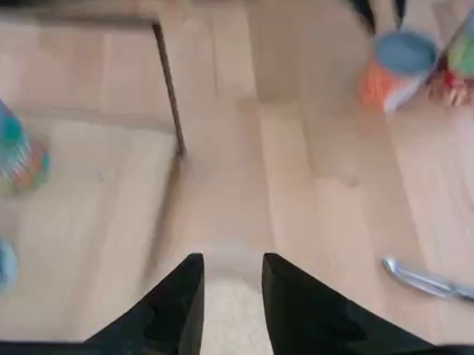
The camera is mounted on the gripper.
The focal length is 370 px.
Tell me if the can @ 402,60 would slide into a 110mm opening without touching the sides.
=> yes
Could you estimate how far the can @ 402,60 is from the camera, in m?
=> 0.369m
